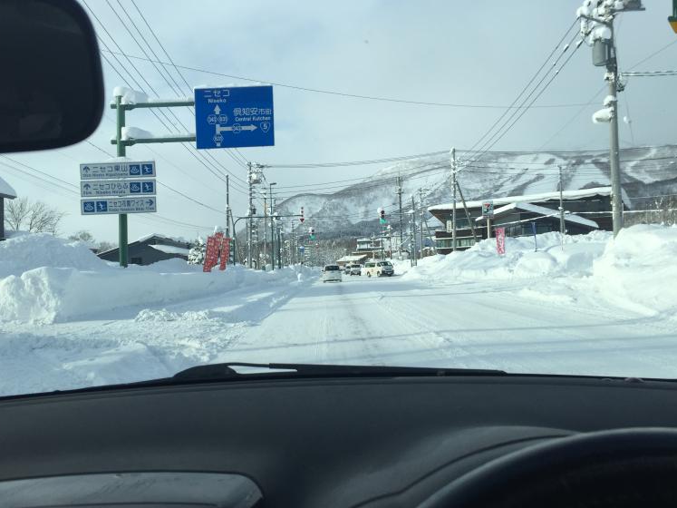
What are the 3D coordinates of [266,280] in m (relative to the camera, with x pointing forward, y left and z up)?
(42.83, 5.50, -2.05)

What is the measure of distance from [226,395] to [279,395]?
0.29 meters

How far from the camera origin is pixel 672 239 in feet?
58.3

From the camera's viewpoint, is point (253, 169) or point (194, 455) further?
point (253, 169)

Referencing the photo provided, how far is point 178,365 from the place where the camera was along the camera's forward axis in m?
8.49

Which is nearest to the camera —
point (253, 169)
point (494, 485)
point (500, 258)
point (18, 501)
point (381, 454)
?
point (494, 485)

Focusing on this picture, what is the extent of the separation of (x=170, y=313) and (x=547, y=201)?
67.9m

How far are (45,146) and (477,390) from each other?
7.68 ft

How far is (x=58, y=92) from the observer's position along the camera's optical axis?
78.0 inches

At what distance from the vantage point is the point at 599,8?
1798 centimetres

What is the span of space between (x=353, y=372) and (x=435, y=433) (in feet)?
4.26

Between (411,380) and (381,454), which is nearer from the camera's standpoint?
(381,454)

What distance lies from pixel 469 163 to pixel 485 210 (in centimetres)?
498

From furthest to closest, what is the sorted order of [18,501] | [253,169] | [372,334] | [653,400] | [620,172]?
1. [253,169]
2. [620,172]
3. [372,334]
4. [653,400]
5. [18,501]

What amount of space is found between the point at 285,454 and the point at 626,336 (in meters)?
9.23

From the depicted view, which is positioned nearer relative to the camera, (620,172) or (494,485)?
(494,485)

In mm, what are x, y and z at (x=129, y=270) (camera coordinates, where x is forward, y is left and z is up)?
(20078, 7564, -606)

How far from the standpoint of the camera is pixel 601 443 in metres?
1.19

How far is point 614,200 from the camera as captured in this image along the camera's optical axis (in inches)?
745

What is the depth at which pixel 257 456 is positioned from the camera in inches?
86.4

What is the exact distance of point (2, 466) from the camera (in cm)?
227

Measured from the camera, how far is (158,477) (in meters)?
1.98

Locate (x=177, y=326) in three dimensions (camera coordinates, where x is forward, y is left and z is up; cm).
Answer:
(1312, 381, -170)
